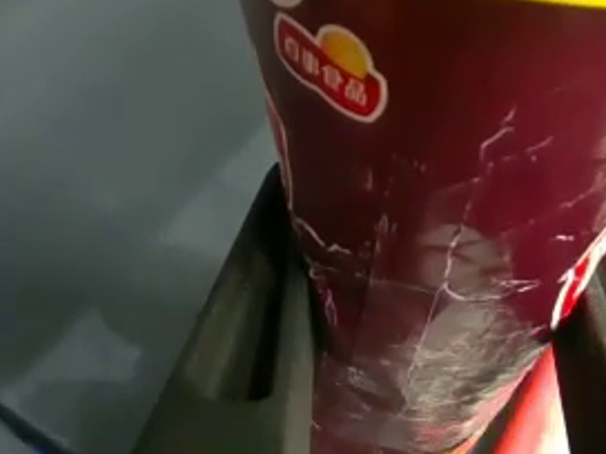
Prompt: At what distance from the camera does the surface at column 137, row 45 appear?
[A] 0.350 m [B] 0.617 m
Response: A

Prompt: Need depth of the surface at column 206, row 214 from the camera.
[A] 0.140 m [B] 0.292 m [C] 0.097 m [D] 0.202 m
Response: B

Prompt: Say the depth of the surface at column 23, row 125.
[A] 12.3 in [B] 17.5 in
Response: A

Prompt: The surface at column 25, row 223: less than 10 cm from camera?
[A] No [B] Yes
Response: A

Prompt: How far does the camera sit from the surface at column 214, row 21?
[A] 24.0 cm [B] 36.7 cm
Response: B

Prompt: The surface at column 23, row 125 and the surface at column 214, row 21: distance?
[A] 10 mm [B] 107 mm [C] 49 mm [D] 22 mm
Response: B

